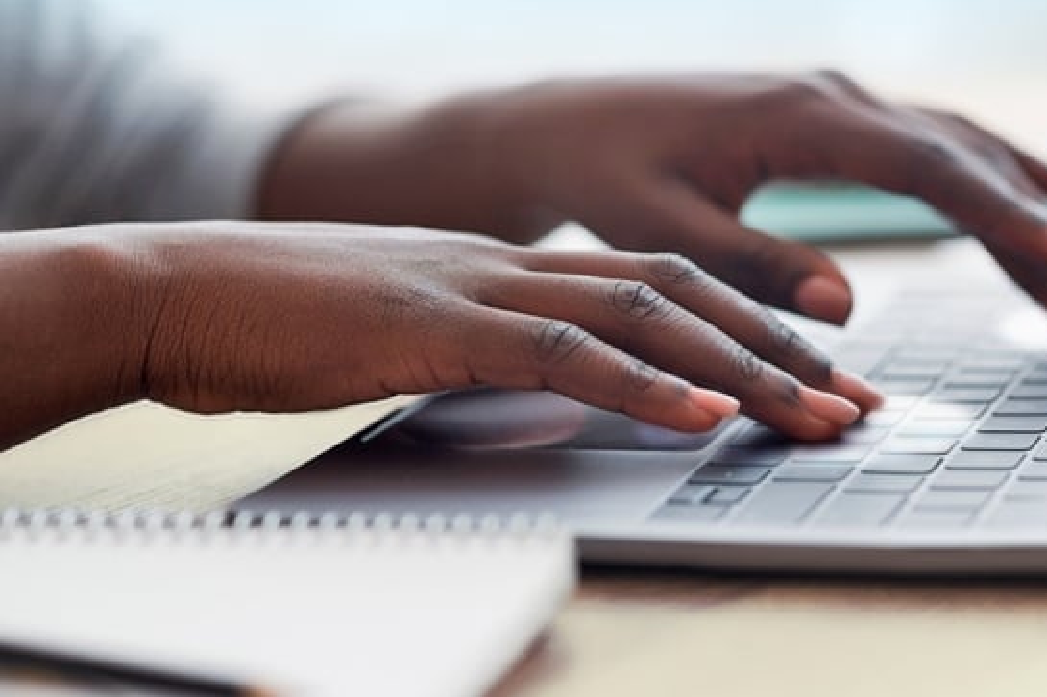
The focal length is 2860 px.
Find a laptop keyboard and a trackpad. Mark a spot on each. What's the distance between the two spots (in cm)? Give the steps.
Laptop keyboard: at (963, 425), depth ≈ 67.7 cm
Trackpad: at (533, 425), depth ≈ 68.7 cm
Difference in the image plane ≈ 10.3 cm
Depth difference = 68.7 − 67.7 = 1.0 cm
Distance = √(difference in the image plane² + depth difference²) = √(10.3² + 1.0²) = 10.3 cm
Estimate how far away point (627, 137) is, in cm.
87.6
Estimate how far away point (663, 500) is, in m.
0.62
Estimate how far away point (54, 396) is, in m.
0.67
